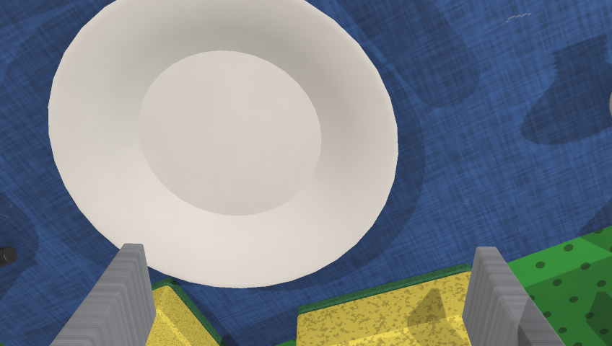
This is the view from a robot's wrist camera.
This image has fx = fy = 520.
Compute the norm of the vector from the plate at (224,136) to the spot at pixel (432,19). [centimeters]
I'd say 11.2cm.

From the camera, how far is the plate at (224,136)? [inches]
It's about 10.2in away.

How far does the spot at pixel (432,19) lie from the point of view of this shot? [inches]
I'd say 9.2in.

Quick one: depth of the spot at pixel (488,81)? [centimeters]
That's 24.6cm.

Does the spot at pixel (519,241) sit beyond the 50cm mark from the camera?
no

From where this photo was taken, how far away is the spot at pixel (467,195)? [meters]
Depth: 0.278m.

